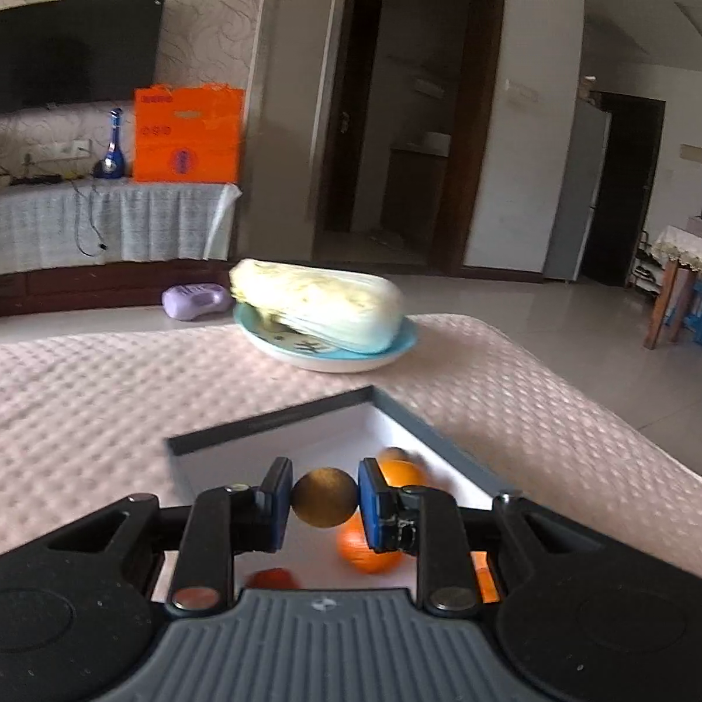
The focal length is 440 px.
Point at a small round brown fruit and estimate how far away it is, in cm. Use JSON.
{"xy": [325, 496], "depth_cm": 12.9}
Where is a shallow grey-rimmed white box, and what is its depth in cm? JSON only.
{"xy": [268, 426], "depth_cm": 30.4}
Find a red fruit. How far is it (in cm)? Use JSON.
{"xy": [271, 578], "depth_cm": 19.4}
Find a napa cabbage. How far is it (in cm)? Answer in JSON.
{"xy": [321, 303], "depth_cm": 45.0}
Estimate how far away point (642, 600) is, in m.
0.047
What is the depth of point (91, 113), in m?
1.503
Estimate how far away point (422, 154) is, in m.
2.943
